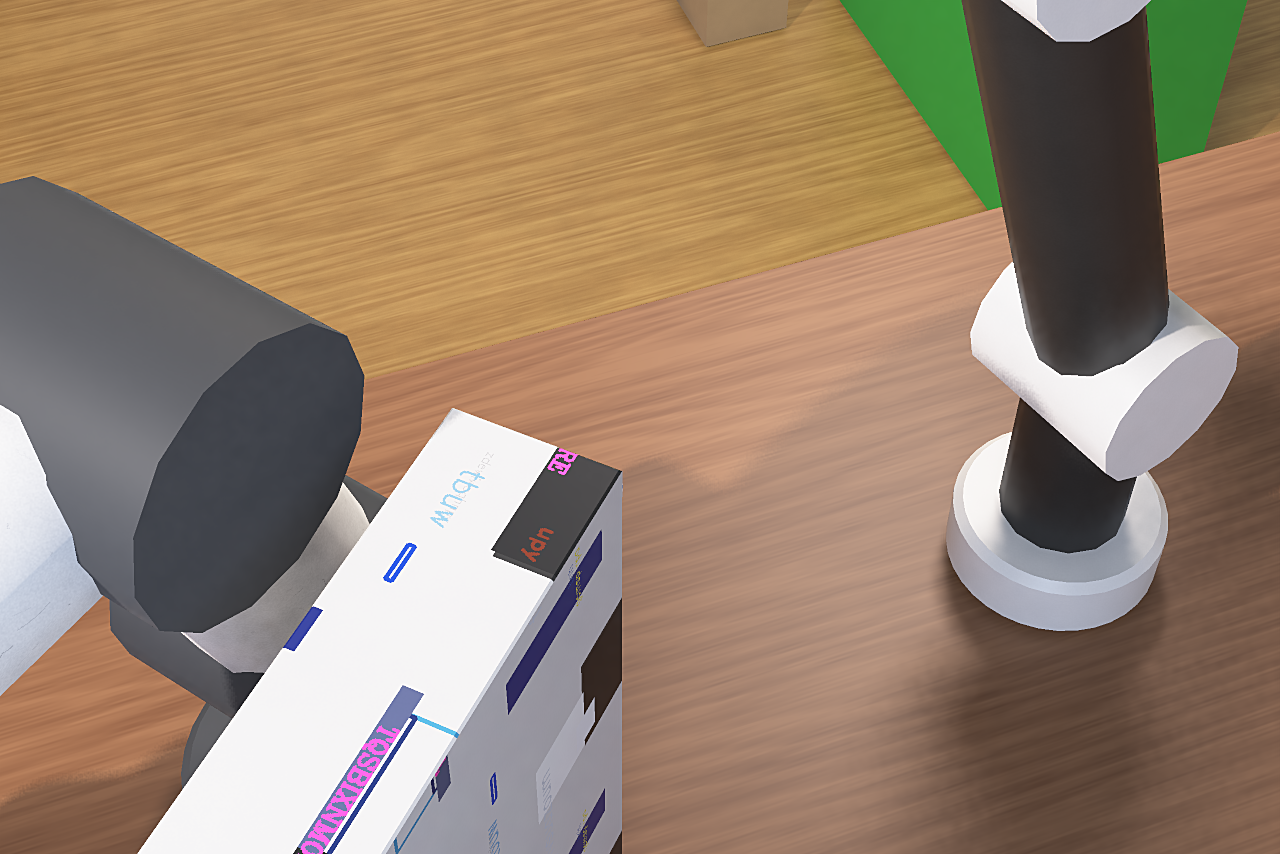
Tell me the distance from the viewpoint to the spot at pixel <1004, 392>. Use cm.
100.7 centimetres
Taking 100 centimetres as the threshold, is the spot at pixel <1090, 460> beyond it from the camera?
No
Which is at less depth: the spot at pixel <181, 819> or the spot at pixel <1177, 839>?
The spot at pixel <181, 819>
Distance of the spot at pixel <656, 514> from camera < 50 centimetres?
No
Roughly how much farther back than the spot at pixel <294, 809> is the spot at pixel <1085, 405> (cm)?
29.3 centimetres
